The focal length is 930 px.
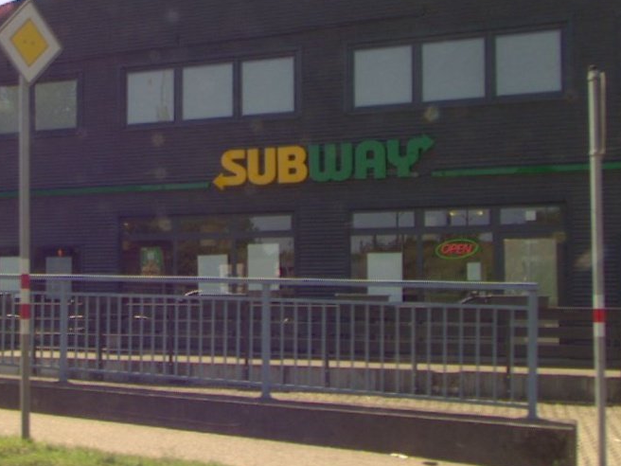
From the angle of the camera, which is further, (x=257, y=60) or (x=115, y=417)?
(x=257, y=60)

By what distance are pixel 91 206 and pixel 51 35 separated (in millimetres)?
12594

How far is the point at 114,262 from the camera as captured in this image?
60.4 ft

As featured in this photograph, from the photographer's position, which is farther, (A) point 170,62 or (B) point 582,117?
(A) point 170,62

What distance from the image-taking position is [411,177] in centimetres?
1735

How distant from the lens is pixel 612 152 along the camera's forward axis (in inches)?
663

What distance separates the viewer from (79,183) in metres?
18.6

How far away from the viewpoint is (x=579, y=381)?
13860 mm

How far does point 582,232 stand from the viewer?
16.9 m

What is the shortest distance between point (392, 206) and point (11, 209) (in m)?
7.72

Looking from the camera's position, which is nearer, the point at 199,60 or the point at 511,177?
the point at 511,177

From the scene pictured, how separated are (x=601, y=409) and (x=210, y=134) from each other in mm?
8363

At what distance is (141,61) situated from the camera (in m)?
18.5

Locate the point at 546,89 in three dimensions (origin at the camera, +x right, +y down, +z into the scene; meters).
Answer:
(3.81, -2.31, 17.18)

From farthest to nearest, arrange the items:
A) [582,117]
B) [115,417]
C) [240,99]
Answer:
1. [240,99]
2. [582,117]
3. [115,417]

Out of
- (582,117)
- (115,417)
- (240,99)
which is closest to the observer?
(115,417)

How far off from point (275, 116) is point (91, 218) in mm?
4165

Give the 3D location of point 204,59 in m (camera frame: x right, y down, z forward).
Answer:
(-2.07, -3.26, 18.24)

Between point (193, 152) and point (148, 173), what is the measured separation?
3.32 ft

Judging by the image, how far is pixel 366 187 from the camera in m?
17.6

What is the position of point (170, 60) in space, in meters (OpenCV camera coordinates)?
(-2.77, -3.29, 18.37)

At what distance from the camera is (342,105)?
17.7 metres

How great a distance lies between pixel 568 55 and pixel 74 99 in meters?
9.10
